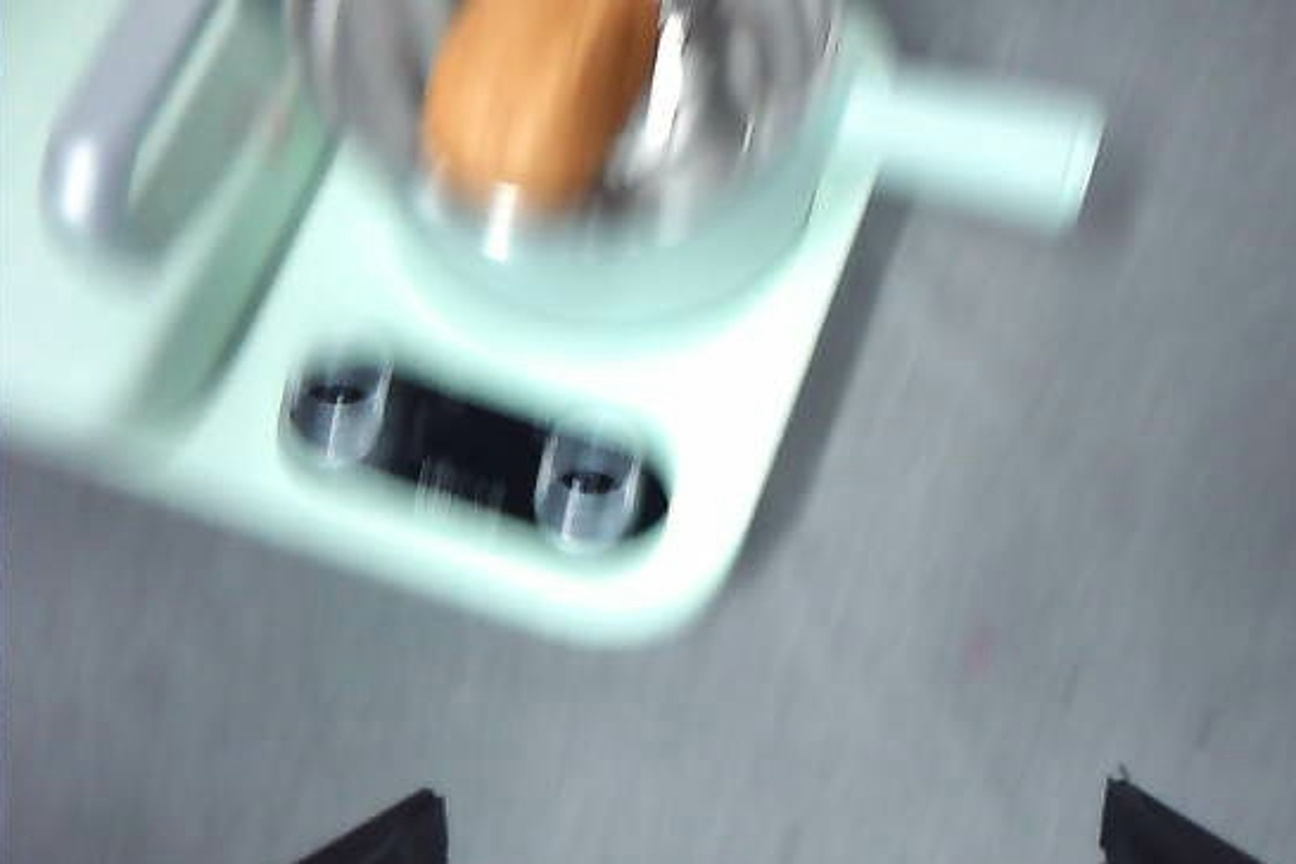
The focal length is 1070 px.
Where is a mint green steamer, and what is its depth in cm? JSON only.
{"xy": [150, 357], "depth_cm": 33.3}
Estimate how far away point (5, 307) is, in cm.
32.9
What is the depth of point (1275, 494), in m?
0.43
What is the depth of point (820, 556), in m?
0.41
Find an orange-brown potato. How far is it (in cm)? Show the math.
Pixel: (535, 84)
Edge pixels: (427, 86), (632, 108)
Size in pixels = sqrt((632 - 427)^2 + (108 - 86)^2) = 206 px
Physical size ≈ 5.8 cm
Depth = focal length * physical size / size in pixels = 1070 * 5.8 / 206 = 30.1 cm
